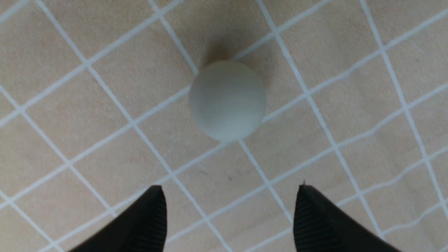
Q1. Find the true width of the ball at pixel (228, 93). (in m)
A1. 0.037m.

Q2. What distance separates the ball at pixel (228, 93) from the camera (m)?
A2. 0.144m.

